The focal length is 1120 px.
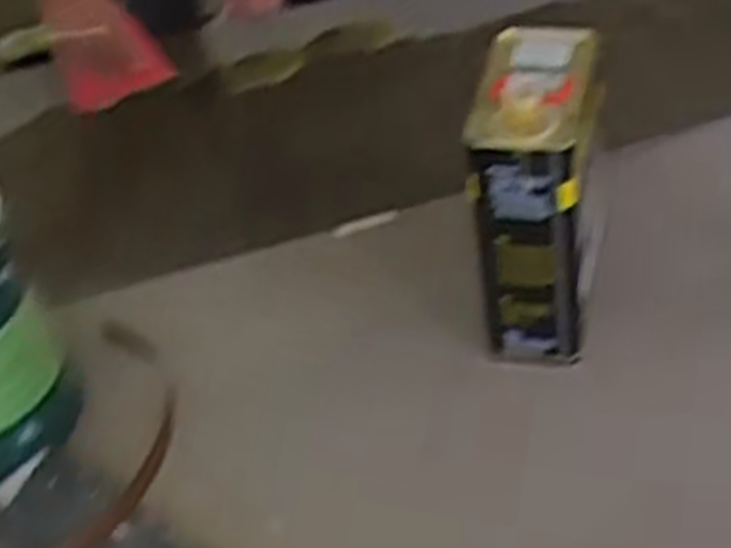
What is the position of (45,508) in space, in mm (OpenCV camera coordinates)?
(-255, 190, 935)

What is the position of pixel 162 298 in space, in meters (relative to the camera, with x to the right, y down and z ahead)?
(-0.184, 0.024, 1.066)

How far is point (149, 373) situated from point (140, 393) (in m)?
0.022

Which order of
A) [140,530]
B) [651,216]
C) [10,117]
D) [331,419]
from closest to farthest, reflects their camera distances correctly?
[140,530] → [331,419] → [651,216] → [10,117]

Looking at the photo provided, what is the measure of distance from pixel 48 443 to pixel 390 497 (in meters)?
0.290

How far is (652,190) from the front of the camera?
114.1 cm

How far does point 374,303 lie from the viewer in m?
1.077

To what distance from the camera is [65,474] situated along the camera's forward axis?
976 mm

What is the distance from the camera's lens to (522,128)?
84.7 cm

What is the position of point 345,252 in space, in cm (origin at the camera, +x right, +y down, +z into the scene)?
(-1.7, -2.0, 110.0)

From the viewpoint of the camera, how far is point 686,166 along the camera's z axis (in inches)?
44.65

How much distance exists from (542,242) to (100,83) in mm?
690

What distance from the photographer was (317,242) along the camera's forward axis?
43.37 inches

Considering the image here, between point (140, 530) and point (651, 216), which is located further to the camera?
point (651, 216)

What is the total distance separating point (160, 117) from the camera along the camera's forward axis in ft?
4.265

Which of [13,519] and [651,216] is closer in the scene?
[13,519]

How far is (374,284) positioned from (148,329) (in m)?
0.212

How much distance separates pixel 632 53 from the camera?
1288mm

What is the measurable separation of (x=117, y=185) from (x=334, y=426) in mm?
423

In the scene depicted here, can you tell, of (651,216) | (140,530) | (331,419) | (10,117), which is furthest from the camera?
(10,117)

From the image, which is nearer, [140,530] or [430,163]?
[140,530]

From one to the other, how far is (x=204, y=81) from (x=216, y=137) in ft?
0.290

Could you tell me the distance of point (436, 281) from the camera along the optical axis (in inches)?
42.69
